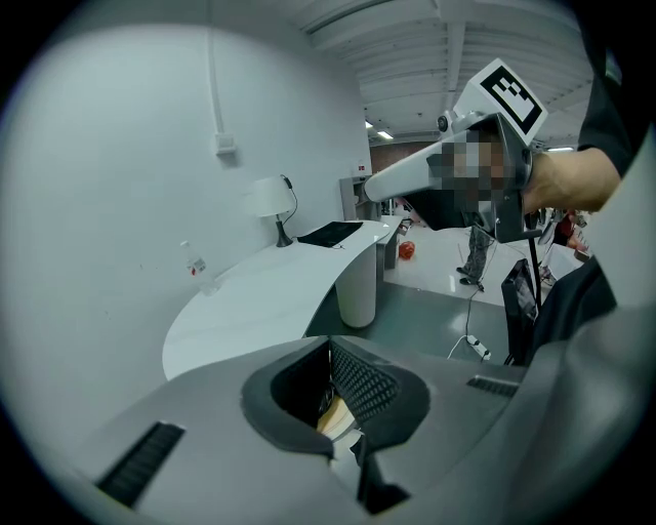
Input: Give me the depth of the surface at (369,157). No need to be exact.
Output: 1762 mm
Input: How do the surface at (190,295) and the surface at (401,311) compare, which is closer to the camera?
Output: the surface at (190,295)
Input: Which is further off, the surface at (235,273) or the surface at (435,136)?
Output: the surface at (435,136)
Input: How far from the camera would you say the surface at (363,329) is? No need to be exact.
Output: 1095 mm
